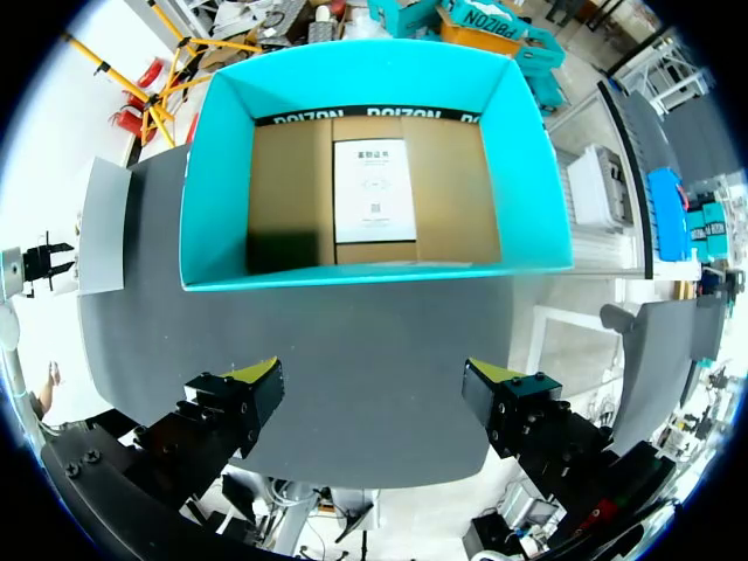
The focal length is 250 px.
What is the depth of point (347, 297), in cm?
34.8
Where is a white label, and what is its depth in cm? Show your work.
Position in the image: (375, 210)
Edge pixels: (334, 192), (410, 189)
Apparent size = sqrt((410 - 334)**2 + (192 - 189)**2) = 76 px
Physical size ~ 11.2 cm
Depth = focal length * physical size / apparent size = 250 * 11.2 / 76 = 36.8 cm
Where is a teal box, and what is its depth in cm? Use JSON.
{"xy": [445, 76], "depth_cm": 24.4}
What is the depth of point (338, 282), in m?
0.195
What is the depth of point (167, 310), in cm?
34.4
